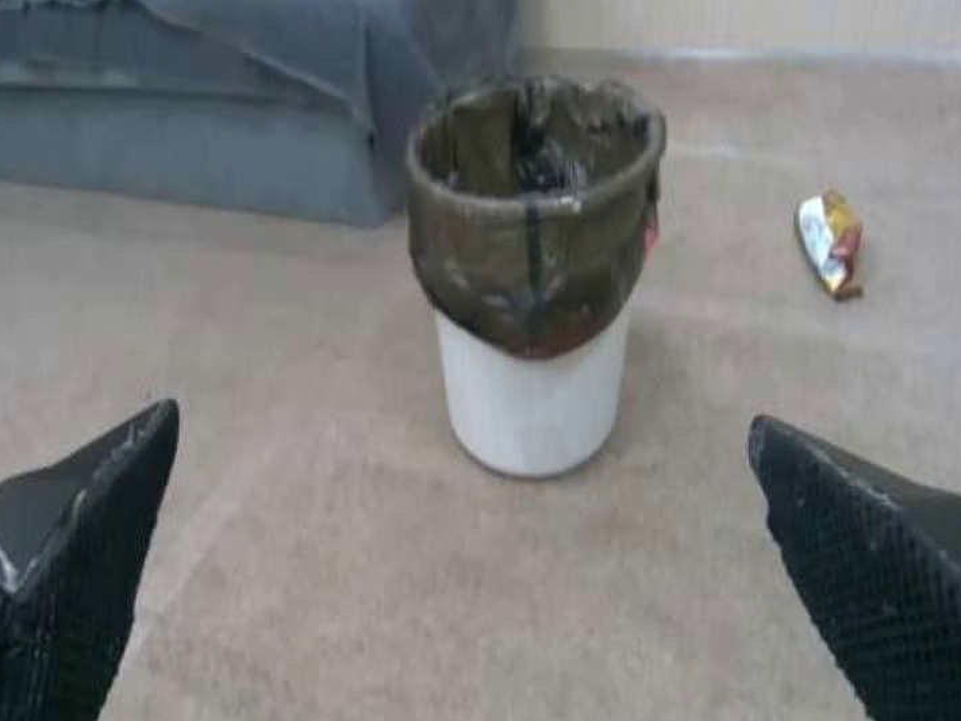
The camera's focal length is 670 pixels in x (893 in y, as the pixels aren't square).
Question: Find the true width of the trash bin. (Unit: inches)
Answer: 8.5

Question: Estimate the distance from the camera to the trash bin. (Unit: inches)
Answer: 30.1

